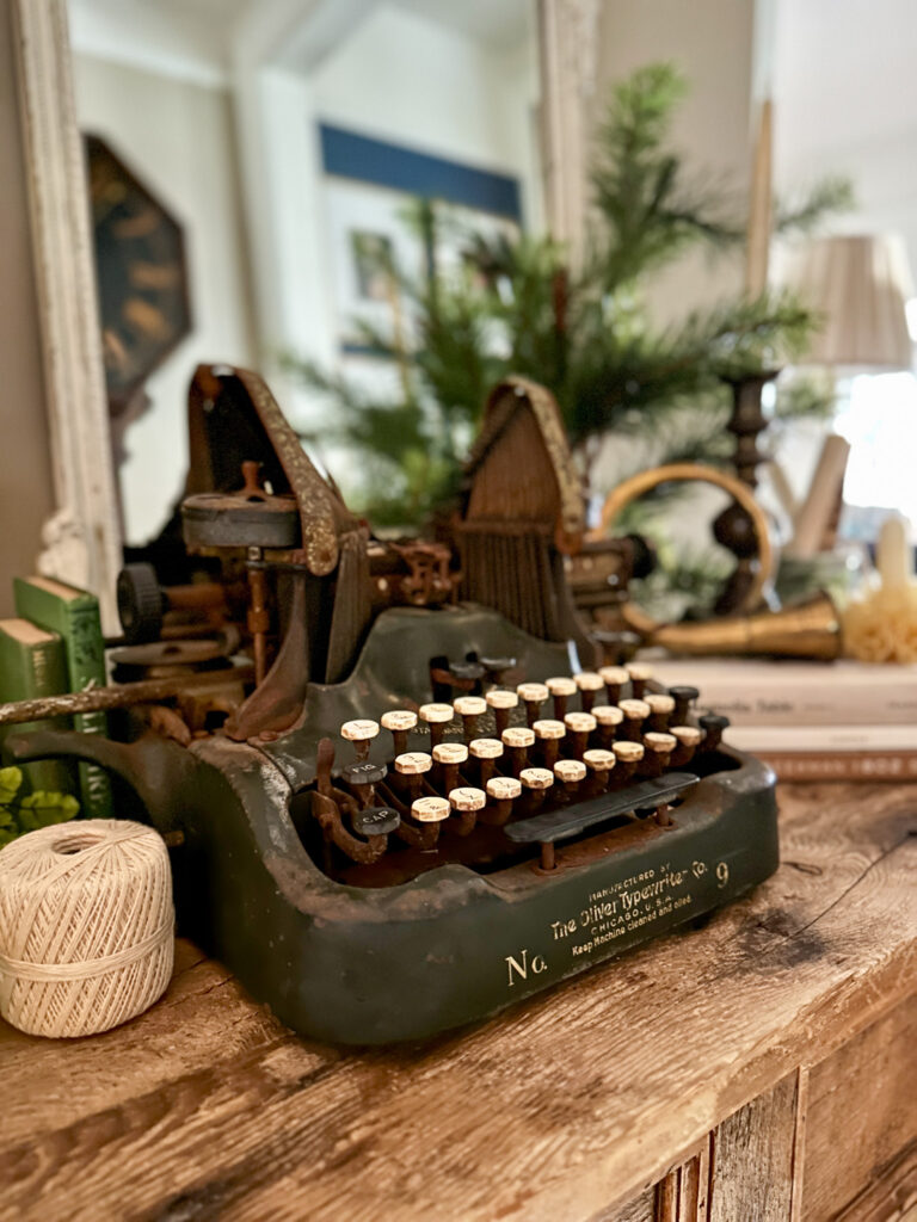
Give the depth of the typewriter space bar at pixel (599, 809) relative to the camera. (Unit: mm) No need to be exact. Tell me briefly.
About 629 millimeters from the camera.

So is the green book cover at pixel (80, 662) further from the camera than 1300 millimeters, would you say? True or false?
False

Tell me if the surface at (488, 591) is beyond 400 millimeters from the camera. True or false?
True

Estimate how far from the lens the surface at (4, 48) is. (Unit: mm) No need to be exact. Tell me briefly.
Estimated at 835 millimeters.

